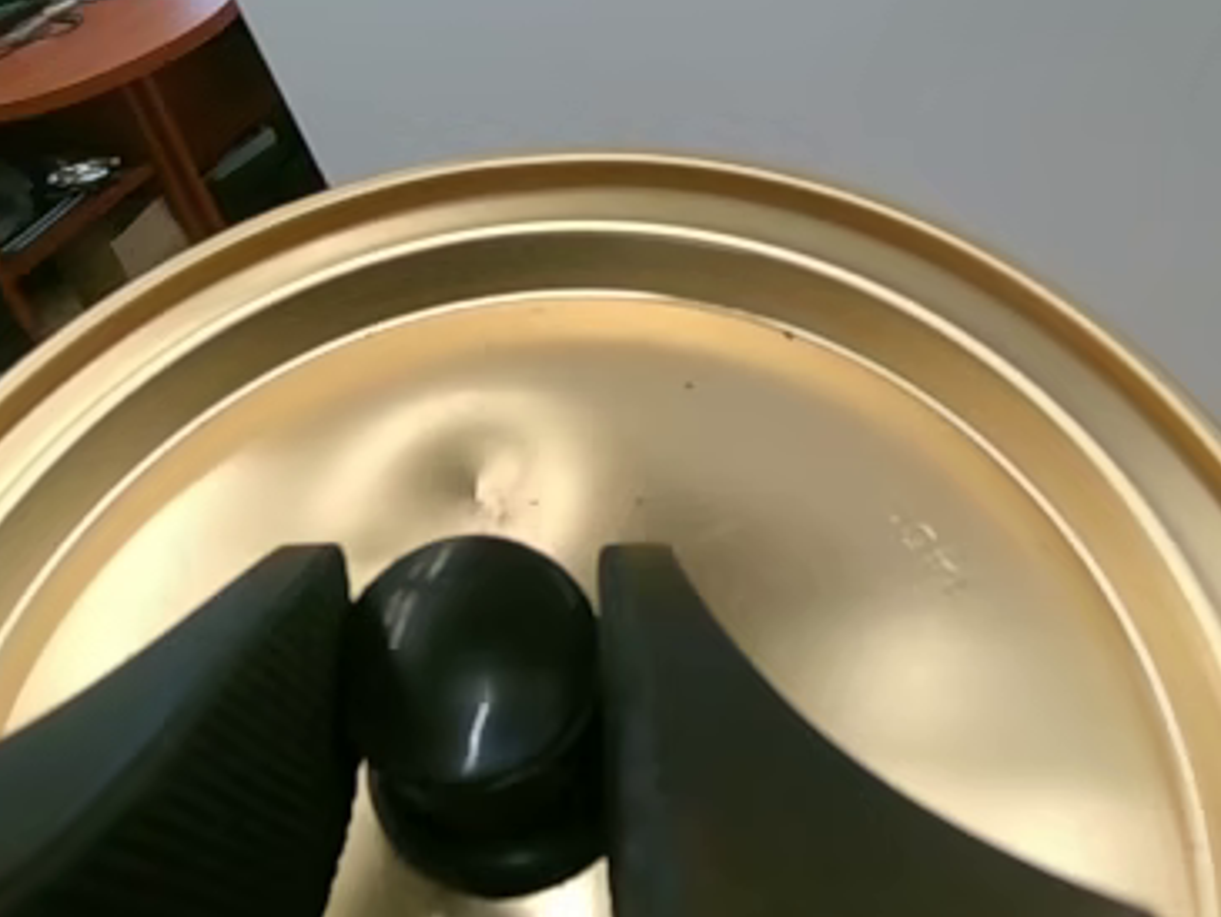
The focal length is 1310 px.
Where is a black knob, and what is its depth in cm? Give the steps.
Location: (476, 721)
Edge pixels: (467, 536), (476, 894)
Apparent size = √((476 − 467)² + (894 − 536)²) = 358 px
True size ≈ 3.0 cm
Depth = focal length × true size / apparent size = 1310 × 3.0 / 358 = 11.0 cm
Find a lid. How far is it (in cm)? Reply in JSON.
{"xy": [928, 480], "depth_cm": 15.3}
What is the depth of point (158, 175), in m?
2.365
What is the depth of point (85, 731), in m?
0.081
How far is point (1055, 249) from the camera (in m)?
0.473
